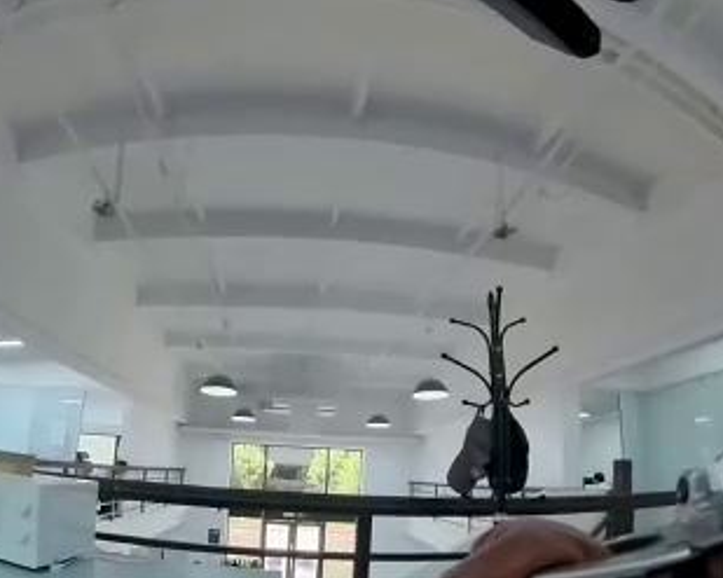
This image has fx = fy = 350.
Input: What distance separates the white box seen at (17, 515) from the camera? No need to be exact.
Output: Approx. 20 inches.
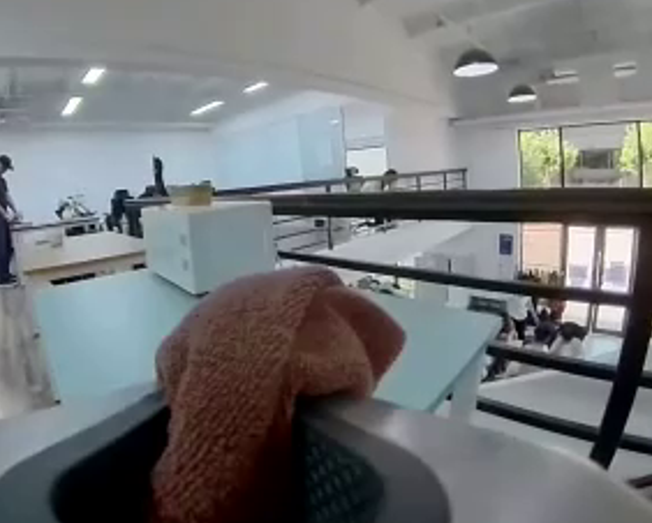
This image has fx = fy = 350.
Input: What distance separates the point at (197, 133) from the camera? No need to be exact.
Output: Approx. 219 inches.
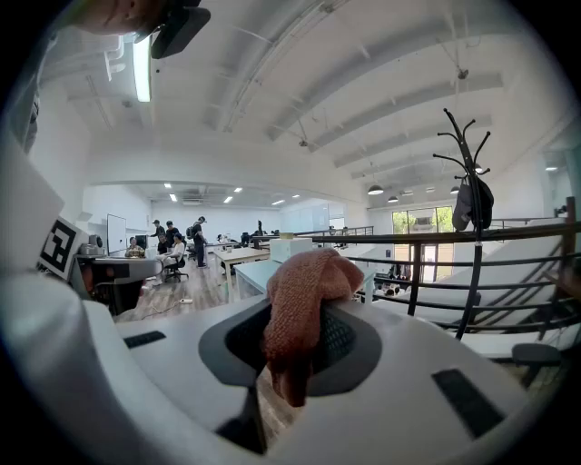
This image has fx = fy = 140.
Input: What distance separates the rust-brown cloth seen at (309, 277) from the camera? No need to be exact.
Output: Approx. 3 inches.
